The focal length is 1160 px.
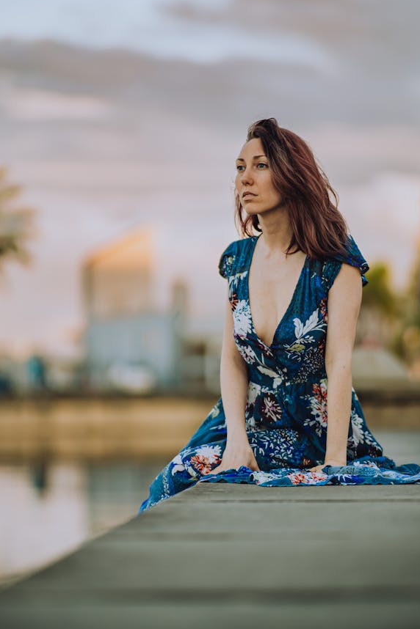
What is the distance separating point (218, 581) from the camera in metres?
1.92

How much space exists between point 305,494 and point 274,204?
901 millimetres

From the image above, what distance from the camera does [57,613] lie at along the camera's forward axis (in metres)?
1.69

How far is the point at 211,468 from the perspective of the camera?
3.52 metres

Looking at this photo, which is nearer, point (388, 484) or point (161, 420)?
point (388, 484)

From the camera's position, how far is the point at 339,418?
340 centimetres

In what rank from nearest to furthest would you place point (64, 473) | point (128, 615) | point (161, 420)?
point (128, 615), point (64, 473), point (161, 420)

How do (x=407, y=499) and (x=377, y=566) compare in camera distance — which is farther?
(x=407, y=499)

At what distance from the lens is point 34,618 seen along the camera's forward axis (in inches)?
65.5

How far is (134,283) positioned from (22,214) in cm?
630

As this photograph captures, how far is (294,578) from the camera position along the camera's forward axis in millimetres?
1951

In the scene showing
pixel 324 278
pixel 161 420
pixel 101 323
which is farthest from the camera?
pixel 101 323

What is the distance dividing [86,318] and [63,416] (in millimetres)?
12256

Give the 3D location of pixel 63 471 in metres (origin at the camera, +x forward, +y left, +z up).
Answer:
(16.62, 2.09, -2.25)

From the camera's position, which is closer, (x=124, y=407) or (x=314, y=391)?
(x=314, y=391)

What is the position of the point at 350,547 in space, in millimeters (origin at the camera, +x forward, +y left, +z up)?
(2226, -269, -445)

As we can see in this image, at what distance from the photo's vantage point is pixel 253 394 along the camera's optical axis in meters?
3.61

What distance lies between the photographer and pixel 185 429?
64.3 ft

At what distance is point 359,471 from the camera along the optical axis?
3.32 metres

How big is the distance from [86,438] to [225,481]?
58.0 feet

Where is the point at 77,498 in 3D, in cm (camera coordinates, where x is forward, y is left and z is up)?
(1360, 155, -216)

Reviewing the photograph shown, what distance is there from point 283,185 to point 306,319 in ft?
1.31

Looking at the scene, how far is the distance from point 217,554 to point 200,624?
0.54m
